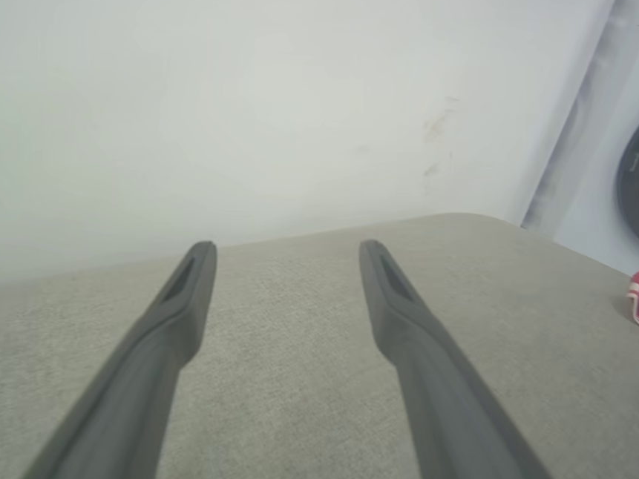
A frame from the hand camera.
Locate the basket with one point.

not in the image

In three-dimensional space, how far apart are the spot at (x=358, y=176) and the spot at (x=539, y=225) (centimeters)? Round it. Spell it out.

sixty-six centimetres

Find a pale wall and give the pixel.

(x=123, y=83)

